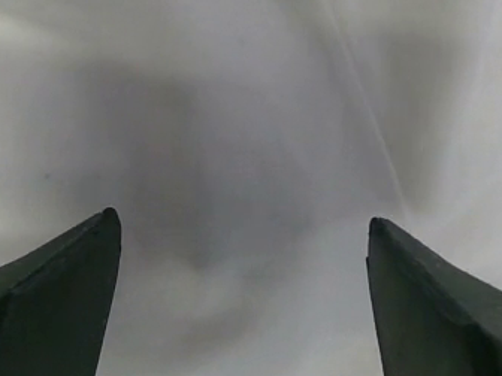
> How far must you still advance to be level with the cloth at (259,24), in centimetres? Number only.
4.6
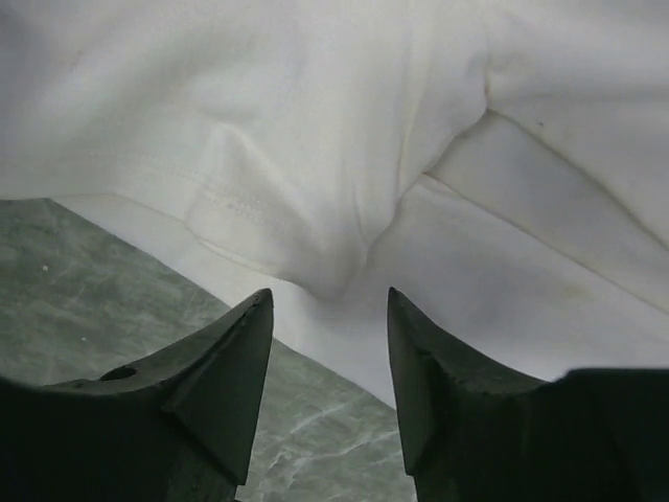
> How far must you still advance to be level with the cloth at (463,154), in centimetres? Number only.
4.0
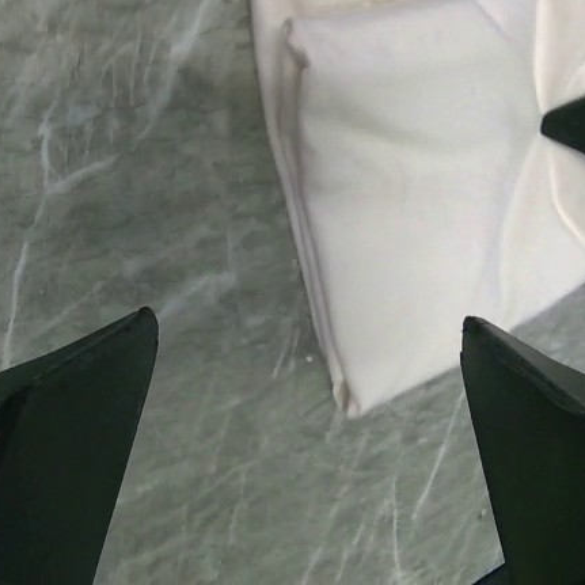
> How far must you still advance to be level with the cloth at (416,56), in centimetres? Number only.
15.4
